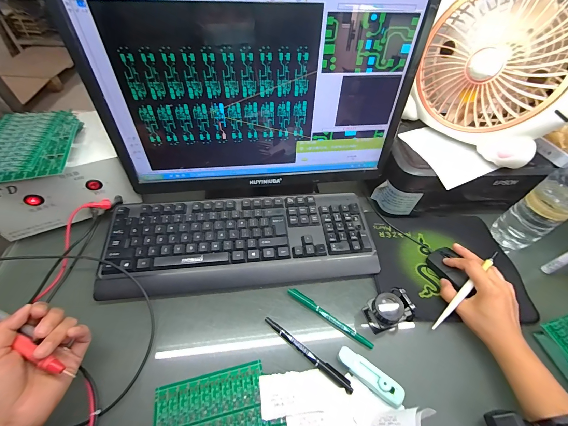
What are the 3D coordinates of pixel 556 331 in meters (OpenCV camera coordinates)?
(0.394, 0.171, 0.371)

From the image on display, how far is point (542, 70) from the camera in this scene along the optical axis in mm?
346

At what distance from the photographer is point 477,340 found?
0.359 m

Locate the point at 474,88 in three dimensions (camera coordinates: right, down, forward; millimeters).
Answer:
(291, -190, 392)

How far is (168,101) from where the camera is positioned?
347 millimetres

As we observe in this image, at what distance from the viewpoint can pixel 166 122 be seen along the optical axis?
36.6 centimetres

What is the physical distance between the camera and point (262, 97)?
0.359m

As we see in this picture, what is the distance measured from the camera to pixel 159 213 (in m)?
0.437

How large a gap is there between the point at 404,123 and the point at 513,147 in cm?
17.3

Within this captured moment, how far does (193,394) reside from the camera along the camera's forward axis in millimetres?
239

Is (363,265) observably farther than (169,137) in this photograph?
Yes

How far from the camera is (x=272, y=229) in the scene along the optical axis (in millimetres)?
435

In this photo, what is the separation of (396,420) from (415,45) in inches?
17.87

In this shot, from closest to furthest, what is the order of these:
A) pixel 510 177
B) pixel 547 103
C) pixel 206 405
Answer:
pixel 206 405
pixel 547 103
pixel 510 177

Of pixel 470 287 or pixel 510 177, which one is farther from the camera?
pixel 510 177

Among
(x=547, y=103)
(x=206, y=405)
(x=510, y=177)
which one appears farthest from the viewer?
(x=510, y=177)

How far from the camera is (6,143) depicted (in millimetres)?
369

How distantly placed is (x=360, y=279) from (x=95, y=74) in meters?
0.464

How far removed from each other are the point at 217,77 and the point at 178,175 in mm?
170

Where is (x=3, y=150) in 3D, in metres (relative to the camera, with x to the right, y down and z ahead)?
(-0.397, -0.089, 0.363)

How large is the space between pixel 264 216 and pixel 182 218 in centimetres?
13.8

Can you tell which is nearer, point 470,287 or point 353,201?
point 470,287

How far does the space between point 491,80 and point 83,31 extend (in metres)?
0.527
